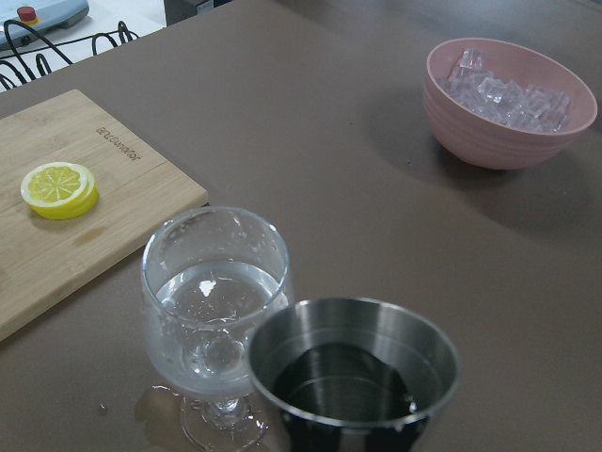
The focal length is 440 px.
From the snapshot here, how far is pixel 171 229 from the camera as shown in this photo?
0.199 m

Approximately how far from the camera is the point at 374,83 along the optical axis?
0.648 meters

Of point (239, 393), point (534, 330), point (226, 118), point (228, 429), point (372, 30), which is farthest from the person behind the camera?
point (372, 30)

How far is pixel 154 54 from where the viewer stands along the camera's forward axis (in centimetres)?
62.9

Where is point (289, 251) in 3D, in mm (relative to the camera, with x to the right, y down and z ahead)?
(-12, 23, 436)

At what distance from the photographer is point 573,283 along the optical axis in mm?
452

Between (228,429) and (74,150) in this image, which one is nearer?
(228,429)

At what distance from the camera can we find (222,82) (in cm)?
60.5

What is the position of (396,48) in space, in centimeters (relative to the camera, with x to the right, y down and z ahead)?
(15.7, -29.7, 72.2)

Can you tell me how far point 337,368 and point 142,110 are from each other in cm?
45.0

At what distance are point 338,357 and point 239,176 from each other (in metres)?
0.314

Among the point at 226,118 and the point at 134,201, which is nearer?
the point at 134,201

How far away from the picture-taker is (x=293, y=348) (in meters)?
0.212

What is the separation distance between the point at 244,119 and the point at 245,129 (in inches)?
0.83

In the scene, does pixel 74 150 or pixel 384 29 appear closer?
pixel 74 150

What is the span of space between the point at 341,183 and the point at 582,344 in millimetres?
287

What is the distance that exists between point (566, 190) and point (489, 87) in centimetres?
16.2

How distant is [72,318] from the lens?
36.7cm

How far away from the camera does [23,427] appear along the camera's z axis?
1.024 ft

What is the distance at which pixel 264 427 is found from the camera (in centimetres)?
33.0

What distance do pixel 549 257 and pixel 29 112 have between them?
23.69 inches

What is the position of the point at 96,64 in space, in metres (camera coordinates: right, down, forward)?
(-0.281, -0.224, 0.597)

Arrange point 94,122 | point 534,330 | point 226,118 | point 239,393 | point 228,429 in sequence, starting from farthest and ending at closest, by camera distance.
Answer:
point 226,118 → point 94,122 → point 534,330 → point 228,429 → point 239,393
